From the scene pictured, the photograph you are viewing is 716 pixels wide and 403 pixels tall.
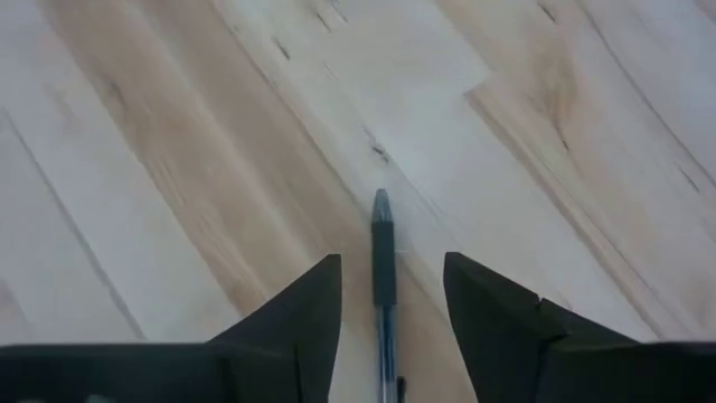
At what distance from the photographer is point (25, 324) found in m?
0.175

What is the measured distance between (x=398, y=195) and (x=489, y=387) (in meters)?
0.111

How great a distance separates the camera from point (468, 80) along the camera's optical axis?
18.6cm

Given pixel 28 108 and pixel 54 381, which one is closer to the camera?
pixel 54 381

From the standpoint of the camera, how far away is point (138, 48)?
0.630 feet

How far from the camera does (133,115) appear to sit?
187mm

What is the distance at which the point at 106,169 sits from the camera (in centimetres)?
18.4

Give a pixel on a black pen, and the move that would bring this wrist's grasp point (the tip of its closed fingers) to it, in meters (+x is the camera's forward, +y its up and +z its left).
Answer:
[382, 242], offset (0.062, 0.000, 0.000)

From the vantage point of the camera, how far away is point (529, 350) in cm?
6.2

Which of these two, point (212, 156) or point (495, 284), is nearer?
point (495, 284)

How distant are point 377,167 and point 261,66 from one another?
81mm

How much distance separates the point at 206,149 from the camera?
0.184m

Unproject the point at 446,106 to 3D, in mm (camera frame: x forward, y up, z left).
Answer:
(185, 49, -44)

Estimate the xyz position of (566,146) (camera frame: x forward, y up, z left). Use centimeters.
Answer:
(18.1, 2.8, -10.4)

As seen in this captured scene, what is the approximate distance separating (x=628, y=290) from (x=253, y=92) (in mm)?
209

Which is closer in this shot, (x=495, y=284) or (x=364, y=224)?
(x=495, y=284)

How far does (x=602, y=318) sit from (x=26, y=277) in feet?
0.920

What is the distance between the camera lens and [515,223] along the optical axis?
176mm
